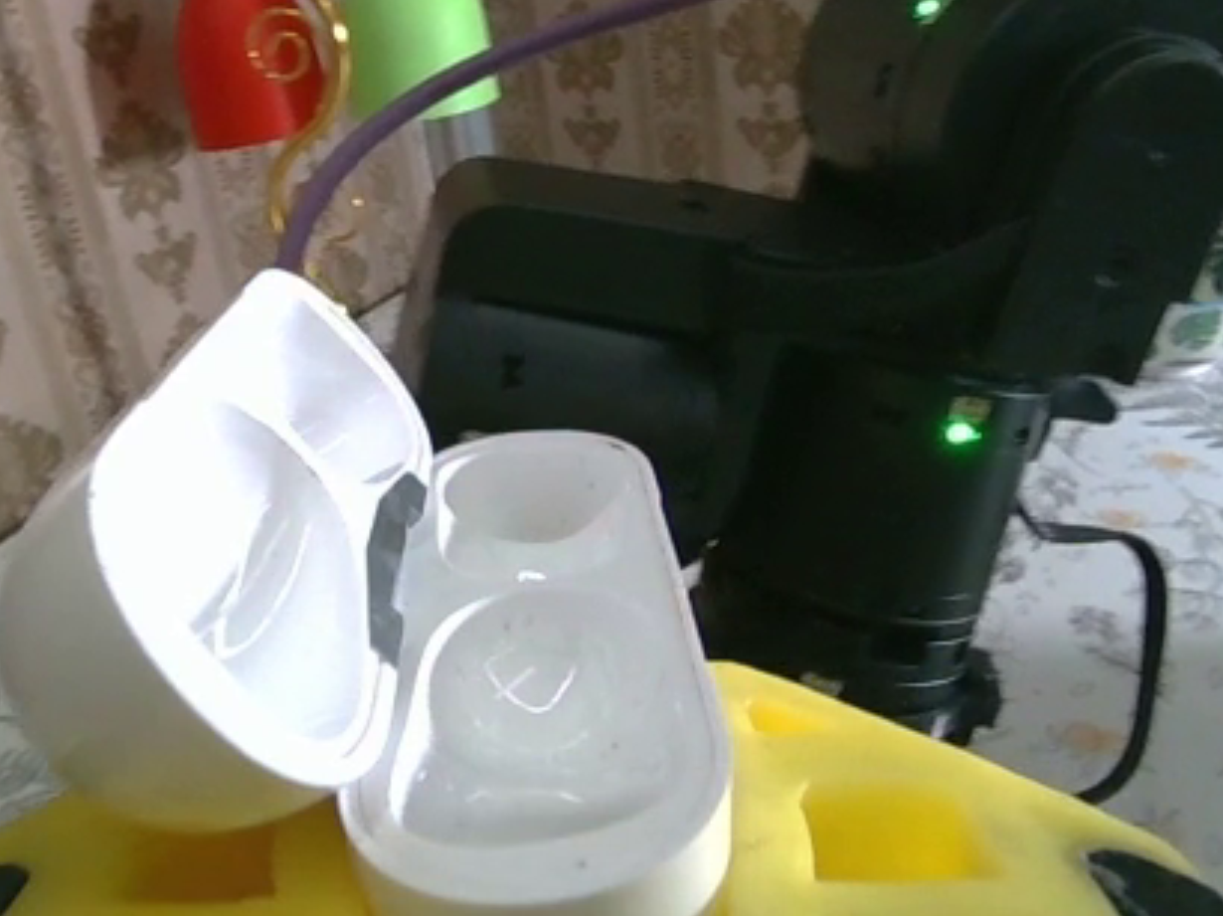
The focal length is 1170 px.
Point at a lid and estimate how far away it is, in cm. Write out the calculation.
Location: (258, 496)
Edge pixels: (171, 367), (392, 699)
Size in the image = sqrt((392 - 171)^2 + (699 - 367)^2) = 399 px
True size ≈ 2.4 cm
Distance = focal length * true size / size in the image = 1170 * 2.4 / 399 = 7.0 cm
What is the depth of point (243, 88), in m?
0.624
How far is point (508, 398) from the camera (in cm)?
19.6
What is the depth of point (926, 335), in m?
0.196
